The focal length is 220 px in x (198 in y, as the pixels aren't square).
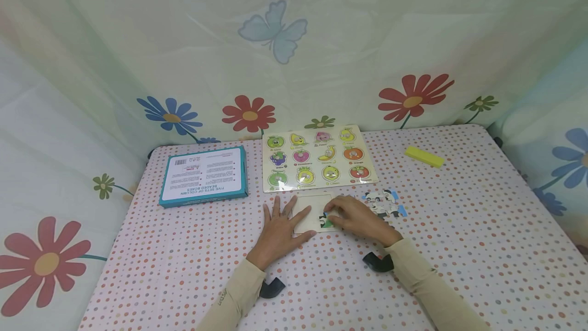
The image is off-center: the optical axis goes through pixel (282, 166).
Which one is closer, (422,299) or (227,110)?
(422,299)

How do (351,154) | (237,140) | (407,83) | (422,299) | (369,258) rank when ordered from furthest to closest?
(237,140), (351,154), (407,83), (369,258), (422,299)

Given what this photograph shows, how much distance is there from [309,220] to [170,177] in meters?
0.397

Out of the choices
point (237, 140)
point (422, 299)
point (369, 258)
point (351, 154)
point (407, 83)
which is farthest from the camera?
point (237, 140)

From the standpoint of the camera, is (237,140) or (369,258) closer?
(369,258)

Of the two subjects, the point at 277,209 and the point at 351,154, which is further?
the point at 351,154

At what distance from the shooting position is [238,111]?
1.942ft

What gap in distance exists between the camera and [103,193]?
1.788 ft

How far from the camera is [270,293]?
0.420 meters

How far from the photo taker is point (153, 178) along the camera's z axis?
652 millimetres

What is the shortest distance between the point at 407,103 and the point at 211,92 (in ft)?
1.607

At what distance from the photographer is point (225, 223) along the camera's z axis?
54.3cm

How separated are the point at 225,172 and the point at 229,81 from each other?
0.252m

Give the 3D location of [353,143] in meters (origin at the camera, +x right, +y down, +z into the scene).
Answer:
(0.207, -0.074, 0.633)

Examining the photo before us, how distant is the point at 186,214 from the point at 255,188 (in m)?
0.194

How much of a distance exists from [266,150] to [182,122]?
249 mm

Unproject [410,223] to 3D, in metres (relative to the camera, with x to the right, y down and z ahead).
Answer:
(0.287, 0.143, 0.489)

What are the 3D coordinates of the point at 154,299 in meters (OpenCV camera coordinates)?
(-0.272, 0.313, 0.463)

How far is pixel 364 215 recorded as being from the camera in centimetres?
42.6

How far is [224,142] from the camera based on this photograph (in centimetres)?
70.6

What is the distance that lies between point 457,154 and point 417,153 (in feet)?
0.318

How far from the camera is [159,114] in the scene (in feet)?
1.908

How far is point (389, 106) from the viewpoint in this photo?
1.906ft
